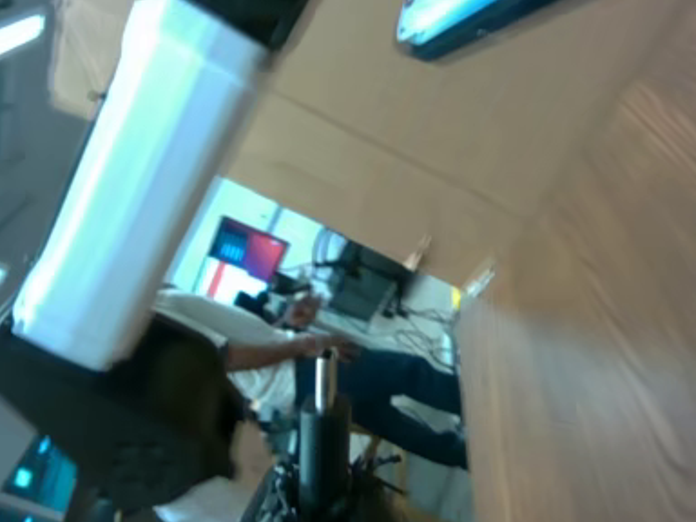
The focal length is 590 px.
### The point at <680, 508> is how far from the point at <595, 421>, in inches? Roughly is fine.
That's roughly 5 in.

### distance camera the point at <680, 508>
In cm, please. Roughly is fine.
Somewhere near 40 cm.

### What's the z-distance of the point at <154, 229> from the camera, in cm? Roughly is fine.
26 cm, roughly.

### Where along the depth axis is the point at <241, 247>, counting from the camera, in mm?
Approximately 3596 mm.

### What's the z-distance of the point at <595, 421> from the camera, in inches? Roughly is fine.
21 in from the camera.

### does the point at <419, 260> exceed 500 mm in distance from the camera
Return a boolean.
true

